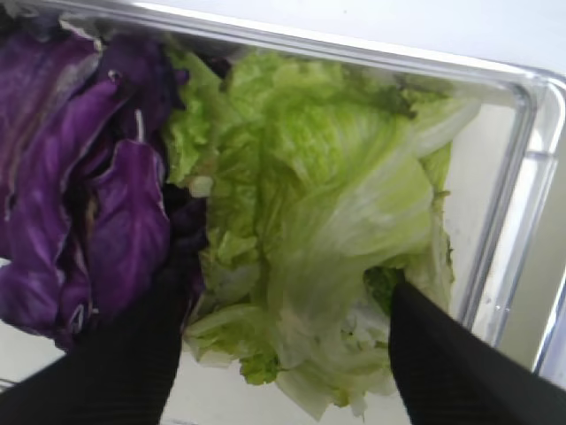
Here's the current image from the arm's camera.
[request] i need the depth for the light green lettuce at (327, 176)
Answer in cm. Digits only.
[reply] 12.7
[request] The spot at pixel (358, 79) vs the spot at pixel (219, 284), which is nearer the lens?
[reply] spot at pixel (358, 79)
[request] Seen from the camera, which is farther off, the spot at pixel (432, 52) or the spot at pixel (85, 374)?
[reply] spot at pixel (432, 52)
[request] Checking: how far is the spot at pixel (219, 284) from the light green lettuce at (327, 176)? Answer in cm. Digits only.
[reply] 6.5
[request] Order the spot at pixel (187, 45) and the spot at pixel (409, 322) by distance to the camera: which is closest?
[reply] spot at pixel (409, 322)
[request] In the actual world, the spot at pixel (187, 45) is how far from the spot at pixel (432, 52)? Answer in cm. Digits only.
[reply] 8.0
